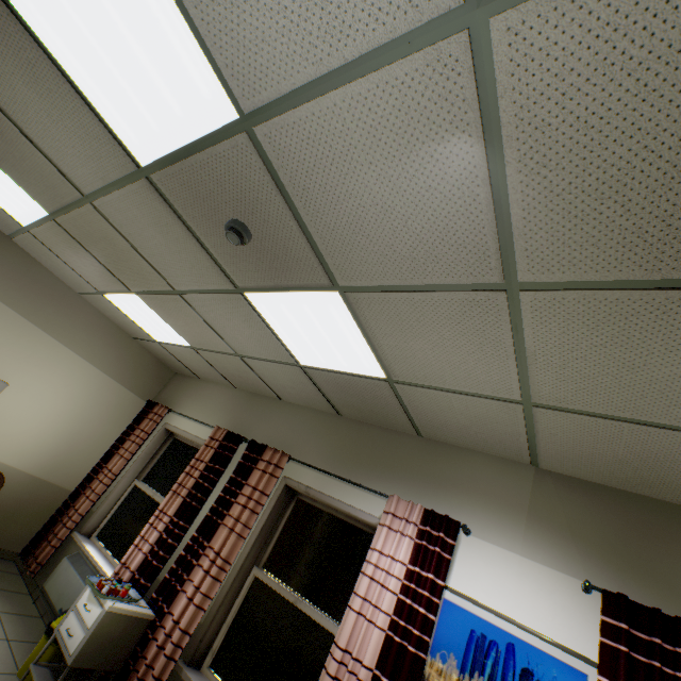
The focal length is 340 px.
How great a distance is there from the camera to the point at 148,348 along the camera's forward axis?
5.80 metres

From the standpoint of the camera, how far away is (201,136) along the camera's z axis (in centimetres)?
170

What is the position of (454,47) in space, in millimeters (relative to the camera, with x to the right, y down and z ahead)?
(338, -867, 1007)

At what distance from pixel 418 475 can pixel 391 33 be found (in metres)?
3.14

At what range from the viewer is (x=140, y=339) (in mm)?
5582

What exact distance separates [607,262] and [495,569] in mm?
2329

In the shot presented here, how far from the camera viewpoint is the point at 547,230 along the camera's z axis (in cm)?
129

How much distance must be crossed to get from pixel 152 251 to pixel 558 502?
386cm

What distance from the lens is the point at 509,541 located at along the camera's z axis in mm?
2582

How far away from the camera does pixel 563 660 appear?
2.08 metres

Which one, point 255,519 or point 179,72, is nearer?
point 179,72

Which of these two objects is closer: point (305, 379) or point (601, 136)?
point (601, 136)

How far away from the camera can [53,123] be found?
216cm

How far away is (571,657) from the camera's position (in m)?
2.07

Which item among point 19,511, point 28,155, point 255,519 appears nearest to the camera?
point 28,155

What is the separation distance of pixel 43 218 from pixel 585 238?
4.62 meters

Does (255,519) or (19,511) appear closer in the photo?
(255,519)

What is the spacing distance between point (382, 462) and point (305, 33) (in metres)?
3.26

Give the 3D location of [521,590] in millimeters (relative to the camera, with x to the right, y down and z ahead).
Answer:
(1262, 1736, 2369)

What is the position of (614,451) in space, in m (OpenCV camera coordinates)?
(1.75, 0.71, 2.17)

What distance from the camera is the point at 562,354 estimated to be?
5.72ft

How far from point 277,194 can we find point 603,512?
3078mm

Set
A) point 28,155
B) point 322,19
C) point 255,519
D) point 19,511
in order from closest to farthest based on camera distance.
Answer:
point 322,19, point 28,155, point 255,519, point 19,511
